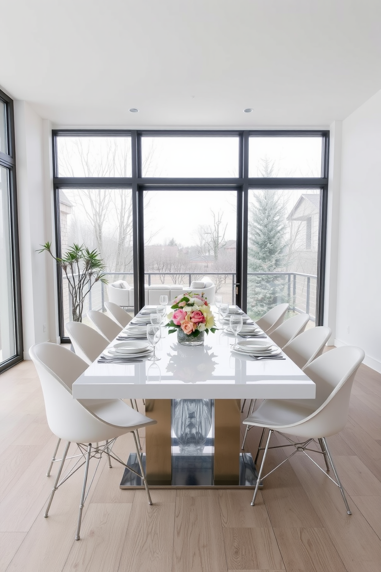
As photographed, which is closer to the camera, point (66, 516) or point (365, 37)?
point (66, 516)

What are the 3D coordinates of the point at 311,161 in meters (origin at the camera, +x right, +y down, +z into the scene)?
(1.72, -1.77, 5.20)

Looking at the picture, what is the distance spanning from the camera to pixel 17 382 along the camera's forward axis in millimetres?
3770

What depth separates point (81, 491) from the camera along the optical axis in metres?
1.92

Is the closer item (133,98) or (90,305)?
(133,98)

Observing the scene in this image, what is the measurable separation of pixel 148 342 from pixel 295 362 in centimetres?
103

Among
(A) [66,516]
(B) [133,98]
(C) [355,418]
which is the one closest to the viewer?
(A) [66,516]

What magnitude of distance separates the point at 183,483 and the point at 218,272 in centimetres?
355

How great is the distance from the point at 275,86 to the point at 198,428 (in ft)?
11.6

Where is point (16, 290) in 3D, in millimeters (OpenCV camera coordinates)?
(-2097, 53, 4406)

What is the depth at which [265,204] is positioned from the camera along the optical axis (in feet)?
17.2

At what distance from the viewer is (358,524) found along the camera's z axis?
5.70ft

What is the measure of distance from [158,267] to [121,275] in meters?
0.55

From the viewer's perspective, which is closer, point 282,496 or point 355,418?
point 282,496

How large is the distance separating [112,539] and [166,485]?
45 cm

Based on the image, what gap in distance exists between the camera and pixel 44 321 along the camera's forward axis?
4.96 metres

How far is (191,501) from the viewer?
191 cm

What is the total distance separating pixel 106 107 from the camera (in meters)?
4.45

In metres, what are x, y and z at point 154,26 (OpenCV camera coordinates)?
(-0.29, -2.09, 2.96)

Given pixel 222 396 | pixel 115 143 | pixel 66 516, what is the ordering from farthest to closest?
pixel 115 143 > pixel 66 516 > pixel 222 396

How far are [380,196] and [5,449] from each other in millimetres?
4245

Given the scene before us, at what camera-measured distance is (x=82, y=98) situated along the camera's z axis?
422 centimetres

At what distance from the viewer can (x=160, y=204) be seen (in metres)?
5.27
